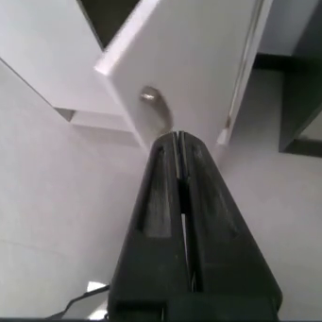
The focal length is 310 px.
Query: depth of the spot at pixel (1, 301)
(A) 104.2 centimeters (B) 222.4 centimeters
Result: A
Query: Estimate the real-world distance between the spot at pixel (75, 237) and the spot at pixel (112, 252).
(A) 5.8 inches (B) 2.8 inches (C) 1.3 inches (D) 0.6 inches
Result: A
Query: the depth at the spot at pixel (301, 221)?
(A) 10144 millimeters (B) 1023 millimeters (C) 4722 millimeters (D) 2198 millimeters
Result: B
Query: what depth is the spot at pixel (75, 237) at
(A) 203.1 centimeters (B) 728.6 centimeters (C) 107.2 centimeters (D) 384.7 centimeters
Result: C
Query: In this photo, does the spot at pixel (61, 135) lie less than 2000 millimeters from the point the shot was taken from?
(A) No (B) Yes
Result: B
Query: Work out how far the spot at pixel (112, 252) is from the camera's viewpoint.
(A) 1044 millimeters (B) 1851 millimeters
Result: A
